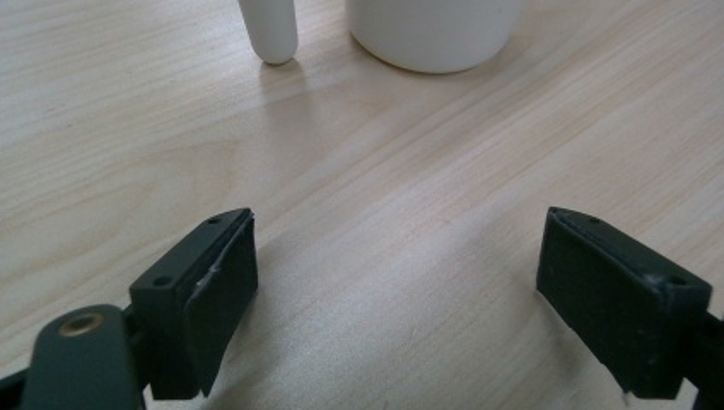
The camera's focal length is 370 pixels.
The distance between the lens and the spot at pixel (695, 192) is 5.1 inches.
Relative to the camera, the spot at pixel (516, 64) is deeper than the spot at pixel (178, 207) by 1.6 inches.
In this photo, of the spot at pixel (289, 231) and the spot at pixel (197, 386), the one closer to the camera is the spot at pixel (197, 386).
